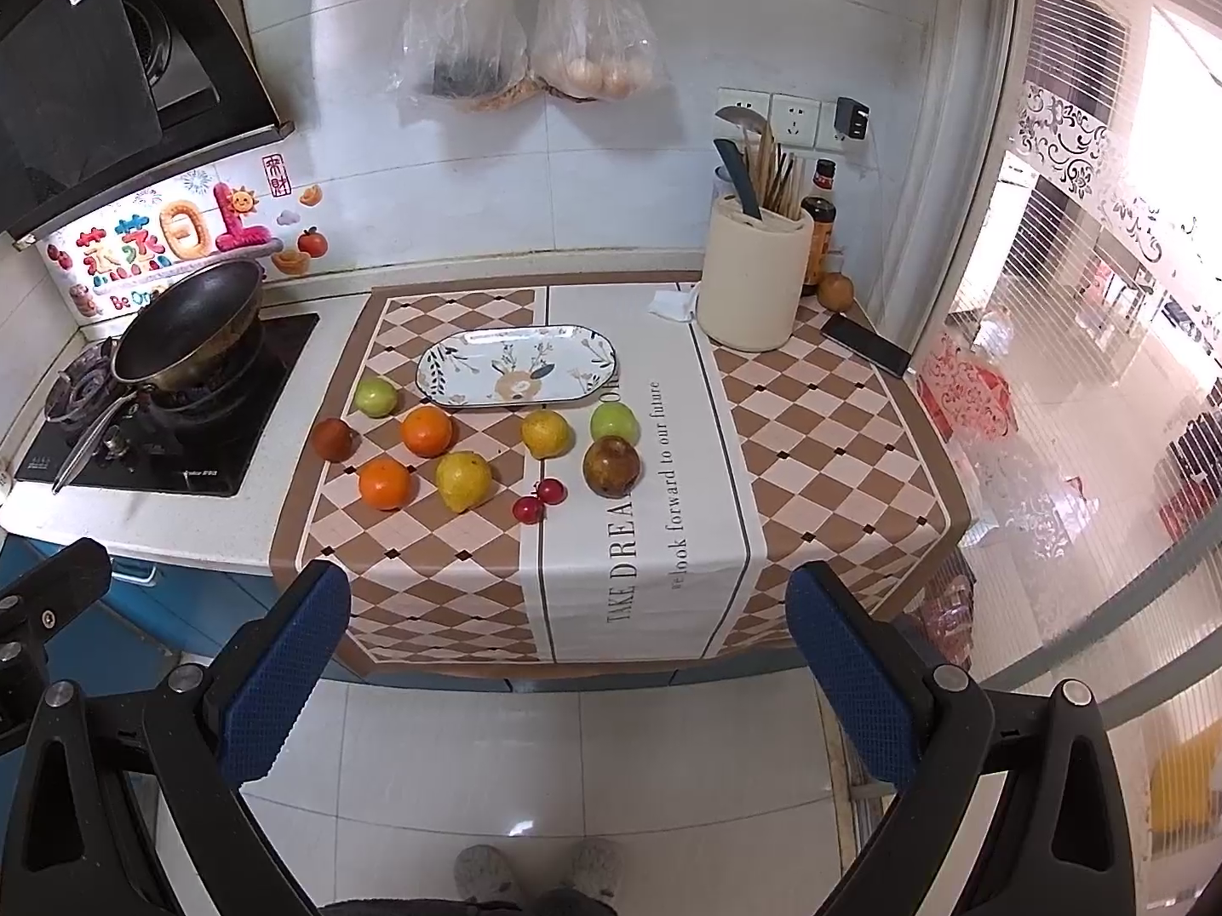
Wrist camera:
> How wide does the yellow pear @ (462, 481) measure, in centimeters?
6.6 cm
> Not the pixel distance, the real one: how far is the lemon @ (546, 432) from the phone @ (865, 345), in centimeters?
54.5 cm
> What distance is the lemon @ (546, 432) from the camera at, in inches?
24.1 in
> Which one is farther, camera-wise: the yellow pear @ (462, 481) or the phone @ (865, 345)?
the phone
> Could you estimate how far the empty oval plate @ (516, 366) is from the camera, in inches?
29.5 in
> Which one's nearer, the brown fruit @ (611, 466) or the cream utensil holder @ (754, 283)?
the brown fruit
